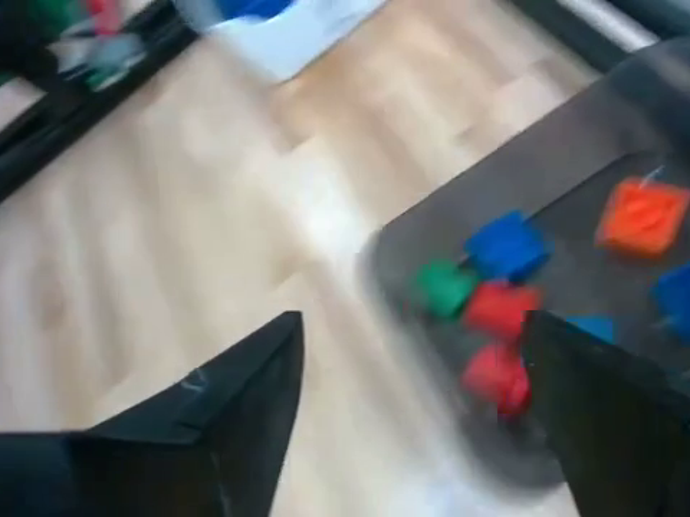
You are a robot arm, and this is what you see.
If you were moving the orange brick at [649, 206] instead, would you move it right or left, as the camera sees it, to put it dead centre?
Answer: left
Using column numbers that increase to the right, is the column of the orange brick at [649, 206] the bigger number compared with the blue block at [508, 250]?
Answer: yes
Is the left half of the image free of the blue block at [508, 250]?
Answer: yes
